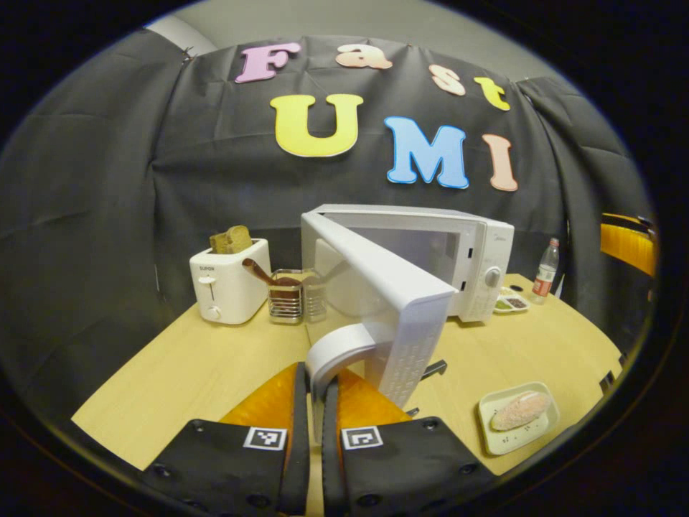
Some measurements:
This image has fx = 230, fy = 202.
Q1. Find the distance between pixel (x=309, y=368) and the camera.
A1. 0.113 meters

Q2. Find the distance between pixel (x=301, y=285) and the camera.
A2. 0.492 meters

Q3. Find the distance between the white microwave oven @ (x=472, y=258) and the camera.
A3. 0.452 meters

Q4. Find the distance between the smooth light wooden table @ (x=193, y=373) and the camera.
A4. 0.291 meters

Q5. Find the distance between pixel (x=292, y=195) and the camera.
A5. 0.793 meters

